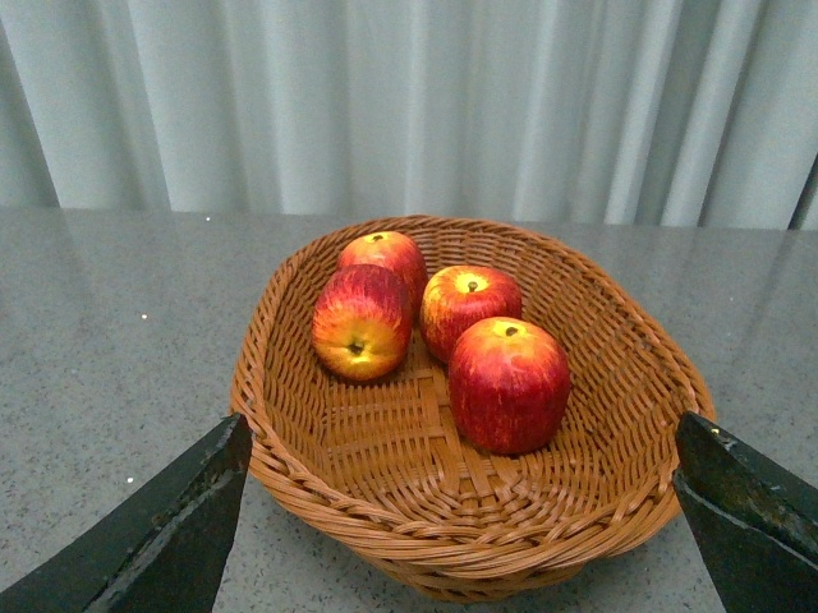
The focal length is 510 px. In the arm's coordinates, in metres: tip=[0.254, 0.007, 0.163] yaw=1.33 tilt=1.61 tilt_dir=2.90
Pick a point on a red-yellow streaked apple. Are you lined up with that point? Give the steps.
Red-yellow streaked apple: at (464, 294)
Going straight down, the gripper lands: below the image
Offset right in the image ≈ 0.030 m
Offset up in the image ≈ 0.218 m
Image right, in the arm's axes = (cos(yaw), sin(yaw)) = (cos(1.33), sin(1.33)) = (0.238, 0.971)
Image up, in the arm's axes = (-sin(yaw), cos(yaw)) = (-0.971, 0.238)
Move = offset right × image right + offset up × image up = 0.030 × (0.238, 0.971) + 0.218 × (-0.971, 0.238) = (-0.205, 0.081) m
New position = tip + move = (0.254, 0.007) + (-0.205, 0.081) = (0.049, 0.088) m
Distance to move = √((-0.205)² + 0.081²) = 0.220 m
Lined up (within 0.02 m)? 0.220 ≥ 0.02, so no
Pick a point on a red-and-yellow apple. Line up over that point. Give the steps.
Red-and-yellow apple: at (509, 376)
Going straight down, the gripper lands: below the image
Offset right in the image ≈ 0.043 m
Offset up in the image ≈ 0.134 m
Image right, in the arm's axes = (cos(yaw), sin(yaw)) = (cos(1.33), sin(1.33)) = (0.238, 0.971)
Image up, in the arm's axes = (-sin(yaw), cos(yaw)) = (-0.971, 0.238)
Move = offset right × image right + offset up × image up = 0.043 × (0.238, 0.971) + 0.134 × (-0.971, 0.238) = (-0.120, 0.074) m
New position = tip + move = (0.254, 0.007) + (-0.120, 0.074) = (0.134, 0.081) m
Distance to move = √((-0.120)² + 0.074²) = 0.141 m
Lined up already (within 0.02 m)? 0.141 ≥ 0.02, so no
